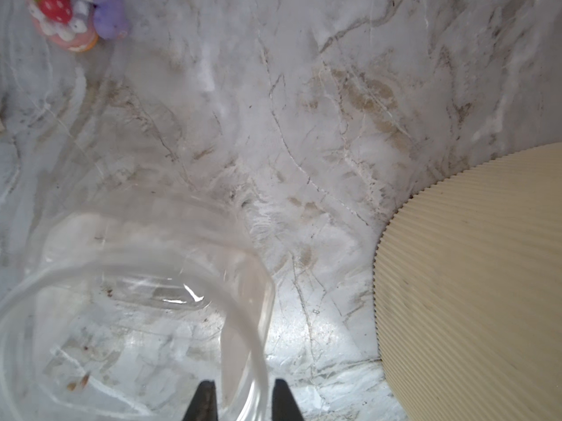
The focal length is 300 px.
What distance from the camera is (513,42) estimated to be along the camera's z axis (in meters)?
0.22

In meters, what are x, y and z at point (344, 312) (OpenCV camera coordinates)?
(0.047, 0.074, 0.233)

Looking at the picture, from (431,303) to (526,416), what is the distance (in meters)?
0.06

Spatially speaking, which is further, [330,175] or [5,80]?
[330,175]

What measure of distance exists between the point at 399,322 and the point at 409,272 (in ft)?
0.13

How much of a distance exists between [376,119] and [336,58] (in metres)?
0.04

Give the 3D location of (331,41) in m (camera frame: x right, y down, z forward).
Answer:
(0.028, -0.092, 0.183)

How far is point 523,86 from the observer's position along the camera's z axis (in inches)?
9.09

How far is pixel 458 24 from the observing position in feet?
0.67

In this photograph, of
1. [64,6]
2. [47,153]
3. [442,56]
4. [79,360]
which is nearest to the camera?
[64,6]

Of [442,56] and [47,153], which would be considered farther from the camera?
[442,56]

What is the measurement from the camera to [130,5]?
0.15m

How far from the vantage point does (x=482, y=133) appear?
0.755 feet

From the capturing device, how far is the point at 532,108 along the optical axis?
0.24 m

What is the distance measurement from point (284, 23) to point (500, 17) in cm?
14.2

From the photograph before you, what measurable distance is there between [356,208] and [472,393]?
0.367ft

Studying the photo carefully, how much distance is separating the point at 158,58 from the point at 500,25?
8.42 inches

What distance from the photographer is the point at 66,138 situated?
151 mm

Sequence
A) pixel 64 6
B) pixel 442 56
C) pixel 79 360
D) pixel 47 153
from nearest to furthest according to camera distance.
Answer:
pixel 64 6, pixel 47 153, pixel 79 360, pixel 442 56

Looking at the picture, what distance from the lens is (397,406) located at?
0.907 ft

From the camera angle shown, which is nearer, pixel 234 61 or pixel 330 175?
pixel 234 61

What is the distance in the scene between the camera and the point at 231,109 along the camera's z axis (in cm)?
17.4

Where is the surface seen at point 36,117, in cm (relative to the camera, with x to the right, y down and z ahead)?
(-12.8, -4.6, 14.5)
